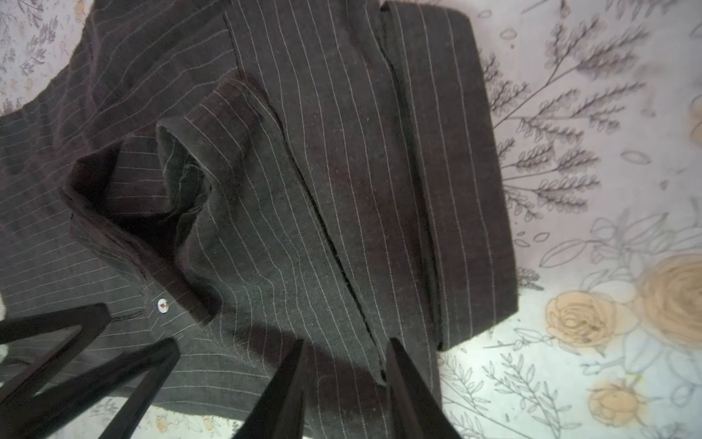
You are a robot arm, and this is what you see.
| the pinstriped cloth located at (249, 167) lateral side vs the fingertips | left |
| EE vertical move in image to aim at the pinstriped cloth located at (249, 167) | up |
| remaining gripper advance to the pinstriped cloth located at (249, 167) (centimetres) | 8 |
